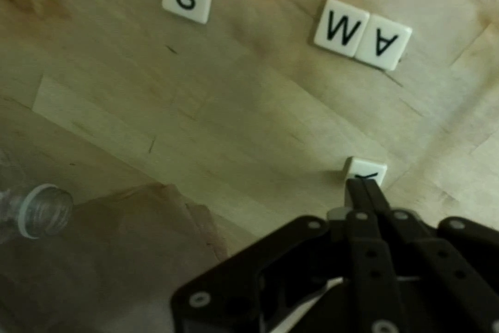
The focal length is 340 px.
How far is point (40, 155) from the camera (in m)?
0.189
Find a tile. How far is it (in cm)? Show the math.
Location: (343, 19)
Edges: (320, 20), (362, 35)
Apparent span = √((362 − 320)² + (35 − 20)²) = 45 px
Real span ≈ 1.9 cm
Depth = focal length × real span ÷ apparent span = 340 × 1.9 ÷ 45 = 14.4 cm
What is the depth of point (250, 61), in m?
0.155
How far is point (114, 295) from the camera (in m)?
0.239
